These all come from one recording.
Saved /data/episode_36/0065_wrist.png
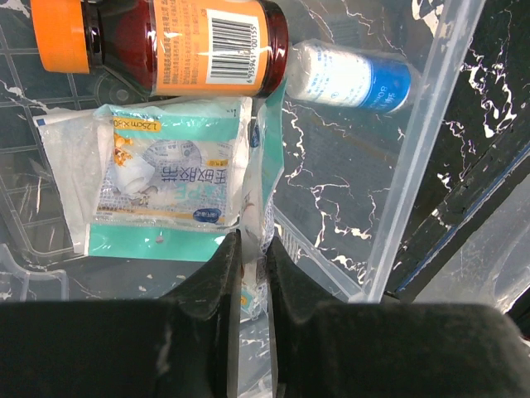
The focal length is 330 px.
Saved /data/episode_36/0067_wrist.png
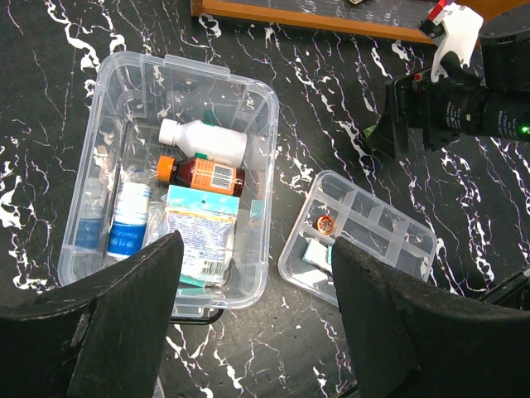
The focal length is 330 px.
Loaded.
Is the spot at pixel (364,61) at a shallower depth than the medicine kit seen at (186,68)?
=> no
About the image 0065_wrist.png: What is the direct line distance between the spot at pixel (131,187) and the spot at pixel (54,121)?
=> about 4.8 centimetres
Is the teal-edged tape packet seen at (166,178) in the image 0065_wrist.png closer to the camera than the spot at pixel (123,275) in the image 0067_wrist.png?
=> no
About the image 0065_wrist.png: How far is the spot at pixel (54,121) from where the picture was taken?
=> about 16.0 centimetres
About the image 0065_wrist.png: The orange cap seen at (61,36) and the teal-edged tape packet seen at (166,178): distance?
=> about 7.8 centimetres
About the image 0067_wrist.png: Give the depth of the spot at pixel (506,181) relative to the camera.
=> about 55.1 centimetres
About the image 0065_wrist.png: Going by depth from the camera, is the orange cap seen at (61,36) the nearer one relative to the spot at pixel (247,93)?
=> yes
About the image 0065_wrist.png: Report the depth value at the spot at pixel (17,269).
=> about 19.0 centimetres
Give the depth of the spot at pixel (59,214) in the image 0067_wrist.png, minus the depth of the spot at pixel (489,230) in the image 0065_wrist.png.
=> -10.8 centimetres
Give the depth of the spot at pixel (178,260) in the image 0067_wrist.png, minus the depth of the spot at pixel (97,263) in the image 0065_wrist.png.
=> -6.8 centimetres
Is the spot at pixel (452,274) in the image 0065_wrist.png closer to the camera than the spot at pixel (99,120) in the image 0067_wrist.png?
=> no
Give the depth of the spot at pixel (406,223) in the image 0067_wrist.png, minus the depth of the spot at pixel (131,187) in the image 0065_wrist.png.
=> 30.3 centimetres
